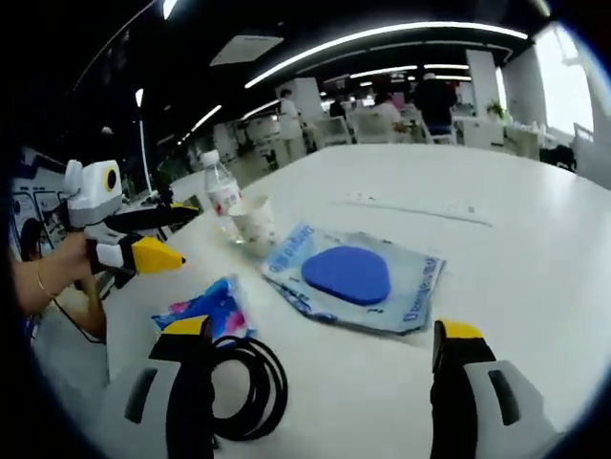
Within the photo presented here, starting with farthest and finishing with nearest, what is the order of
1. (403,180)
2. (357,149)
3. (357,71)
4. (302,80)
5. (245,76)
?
(302,80) → (357,71) → (245,76) → (357,149) → (403,180)

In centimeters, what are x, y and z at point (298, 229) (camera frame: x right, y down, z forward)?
(-2.8, -0.4, 29.5)

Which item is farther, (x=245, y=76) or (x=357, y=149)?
(x=245, y=76)

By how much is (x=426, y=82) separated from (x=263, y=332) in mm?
2606

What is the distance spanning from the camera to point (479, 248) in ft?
0.671

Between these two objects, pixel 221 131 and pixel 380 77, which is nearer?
pixel 380 77

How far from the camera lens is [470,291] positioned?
0.163m

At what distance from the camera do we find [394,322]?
0.156 metres

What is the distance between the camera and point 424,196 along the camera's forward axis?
0.351m

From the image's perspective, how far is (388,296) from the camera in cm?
18.6

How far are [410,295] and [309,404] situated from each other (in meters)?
0.137

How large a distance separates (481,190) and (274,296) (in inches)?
17.29

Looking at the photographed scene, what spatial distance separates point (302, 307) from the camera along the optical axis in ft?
0.663

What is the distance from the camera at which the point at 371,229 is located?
0.304 meters

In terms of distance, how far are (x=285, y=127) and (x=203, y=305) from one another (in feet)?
11.272

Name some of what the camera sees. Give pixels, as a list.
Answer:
- table (535, 249)
- black cable coil (246, 384)

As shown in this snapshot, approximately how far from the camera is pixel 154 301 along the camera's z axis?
0.874ft

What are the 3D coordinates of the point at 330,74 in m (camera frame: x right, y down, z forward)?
(0.362, -4.415, 4.353)
